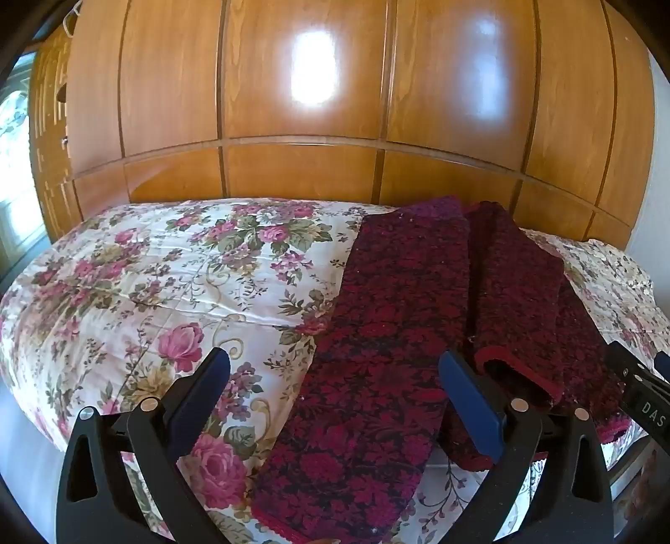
Is pixel (219, 274) nearer the camera than pixel (387, 91), or is it the reverse?
Answer: Closer: pixel (219, 274)
How far off is pixel (359, 178) from whoever took this picture?
Answer: Depth: 59 cm.
Say which is more distant from the camera: pixel (160, 233) or pixel (392, 467).
Answer: Pixel (160, 233).
What's the length of the vector from pixel (219, 274) to pixel (359, 178)?
Answer: I'd say 41 cm.
